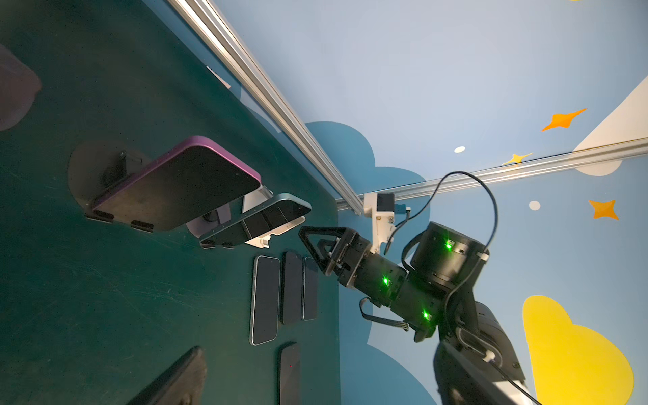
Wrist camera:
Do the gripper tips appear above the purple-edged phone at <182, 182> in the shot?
no
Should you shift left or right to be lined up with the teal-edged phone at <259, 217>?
left
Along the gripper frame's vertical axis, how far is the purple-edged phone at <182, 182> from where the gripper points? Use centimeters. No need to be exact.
up: 3 centimeters
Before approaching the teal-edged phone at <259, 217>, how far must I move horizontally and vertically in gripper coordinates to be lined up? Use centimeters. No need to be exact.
left: 7 centimeters and down: 3 centimeters
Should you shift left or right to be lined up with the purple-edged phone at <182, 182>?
left
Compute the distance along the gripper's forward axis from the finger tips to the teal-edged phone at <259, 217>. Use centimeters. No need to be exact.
approximately 19 centimeters
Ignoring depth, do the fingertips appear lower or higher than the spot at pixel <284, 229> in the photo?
lower
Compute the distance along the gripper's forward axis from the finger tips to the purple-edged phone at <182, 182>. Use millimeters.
approximately 119 millimeters
